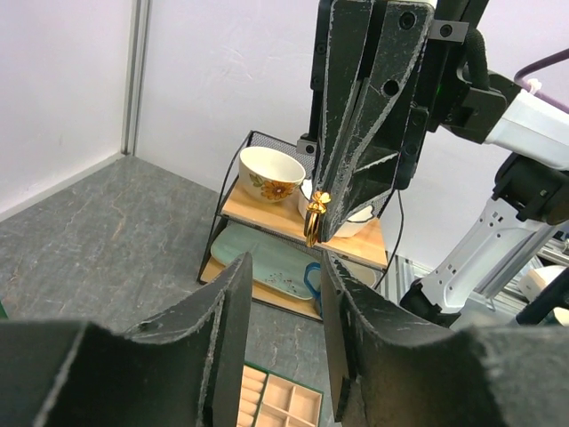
Depth-wise, the spot at x=194, y=265 exceeds the spot at x=433, y=392 by 62.5 cm.
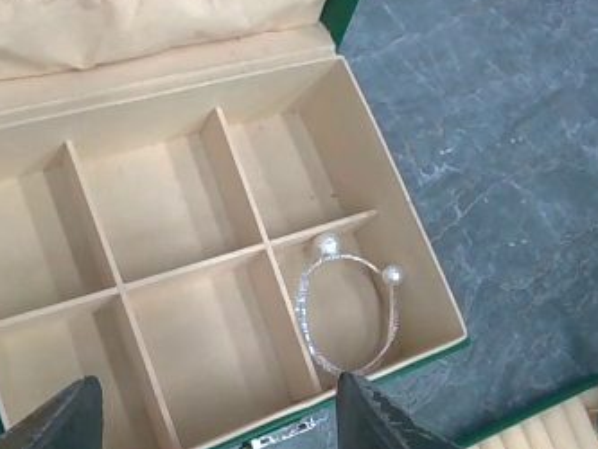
Depth-wise, the spot at x=476, y=257 exceeds the spot at x=38, y=387 by 13.9 cm.
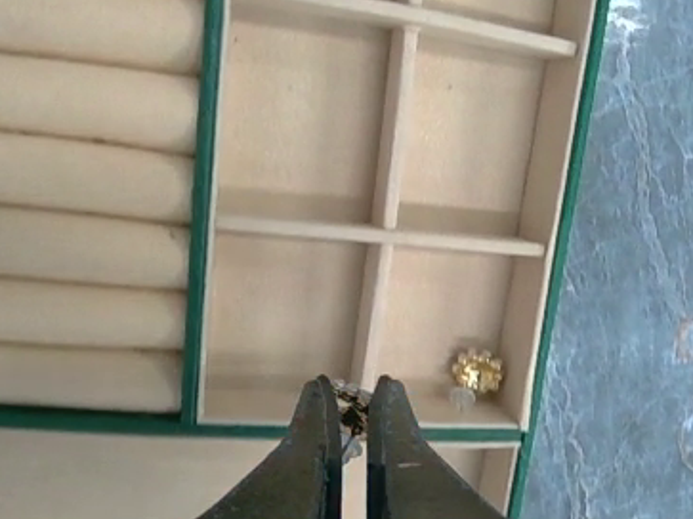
Depth-wise, the spot at x=665, y=353 exceeds the spot at x=140, y=176 by 5.3 cm.
